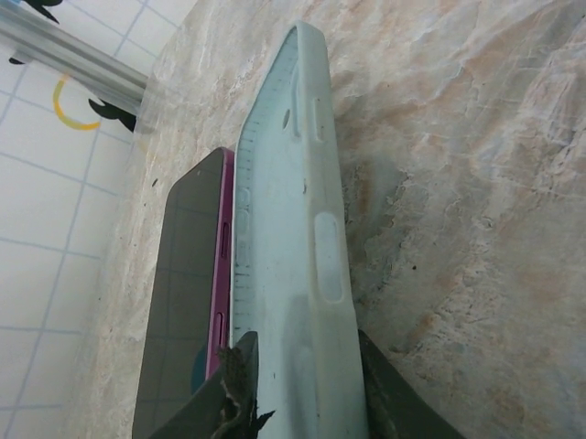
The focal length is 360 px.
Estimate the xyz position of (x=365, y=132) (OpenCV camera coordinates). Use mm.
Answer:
(25, -31, 127)

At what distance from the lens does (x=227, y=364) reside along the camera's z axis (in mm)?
74

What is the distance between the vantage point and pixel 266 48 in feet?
0.69

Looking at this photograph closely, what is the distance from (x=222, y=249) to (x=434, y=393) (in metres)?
0.10

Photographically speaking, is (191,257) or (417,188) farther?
(191,257)

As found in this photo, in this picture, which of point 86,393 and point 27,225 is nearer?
point 86,393

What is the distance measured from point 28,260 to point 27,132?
0.15 m

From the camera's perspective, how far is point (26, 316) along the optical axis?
35.7 centimetres

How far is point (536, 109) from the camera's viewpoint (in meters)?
0.09

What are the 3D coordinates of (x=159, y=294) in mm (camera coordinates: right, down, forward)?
(-75, 41, 195)

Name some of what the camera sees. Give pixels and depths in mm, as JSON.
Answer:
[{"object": "light blue phone case", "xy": [285, 230], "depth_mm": 126}]

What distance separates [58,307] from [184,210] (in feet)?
0.91

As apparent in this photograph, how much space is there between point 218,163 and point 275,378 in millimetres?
113

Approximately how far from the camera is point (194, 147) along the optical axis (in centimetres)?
25.1

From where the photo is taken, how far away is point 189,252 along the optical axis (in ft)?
0.60

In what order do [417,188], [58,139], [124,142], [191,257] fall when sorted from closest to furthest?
[417,188] → [191,257] → [58,139] → [124,142]

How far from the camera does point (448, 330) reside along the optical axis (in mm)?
85

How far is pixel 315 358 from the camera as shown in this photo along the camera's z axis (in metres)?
0.07
